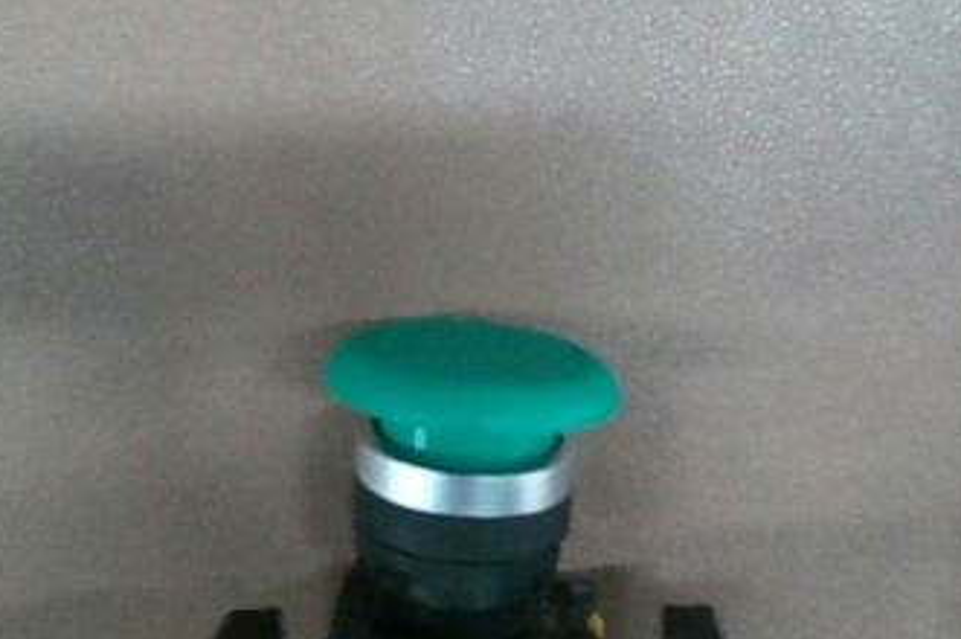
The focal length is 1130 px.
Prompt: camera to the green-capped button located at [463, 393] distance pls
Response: 0.138 m.

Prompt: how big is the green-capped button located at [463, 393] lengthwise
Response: 0.036 m.

